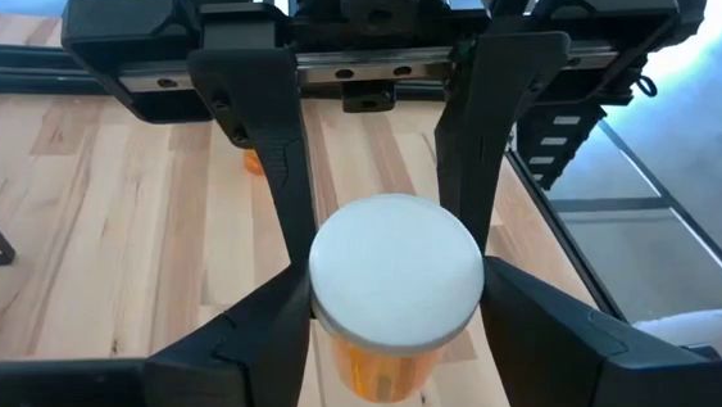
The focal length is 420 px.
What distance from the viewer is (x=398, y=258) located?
99mm

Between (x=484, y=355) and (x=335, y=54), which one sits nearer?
(x=335, y=54)

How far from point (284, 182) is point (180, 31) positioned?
52 millimetres

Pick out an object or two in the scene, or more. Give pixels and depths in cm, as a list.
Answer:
- white cap (396, 274): 9.7 cm

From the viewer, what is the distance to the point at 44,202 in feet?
1.23

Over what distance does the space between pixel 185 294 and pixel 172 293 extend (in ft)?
0.03

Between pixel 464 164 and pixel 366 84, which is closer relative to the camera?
pixel 464 164

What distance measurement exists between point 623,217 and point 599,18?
1.96m

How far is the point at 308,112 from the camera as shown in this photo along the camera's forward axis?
0.53 meters

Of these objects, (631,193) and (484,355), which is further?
(631,193)

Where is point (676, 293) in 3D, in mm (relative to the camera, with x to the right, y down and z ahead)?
(1165, 332, 1535)

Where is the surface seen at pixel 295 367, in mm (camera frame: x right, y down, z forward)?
(-14, 35, 89)

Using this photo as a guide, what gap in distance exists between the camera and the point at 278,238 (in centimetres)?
39.1

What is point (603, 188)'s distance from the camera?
1890mm

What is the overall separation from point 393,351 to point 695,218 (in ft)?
7.51

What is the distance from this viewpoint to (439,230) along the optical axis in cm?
10.5

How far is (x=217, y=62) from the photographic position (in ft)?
0.37

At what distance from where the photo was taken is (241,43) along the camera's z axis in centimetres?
11.2
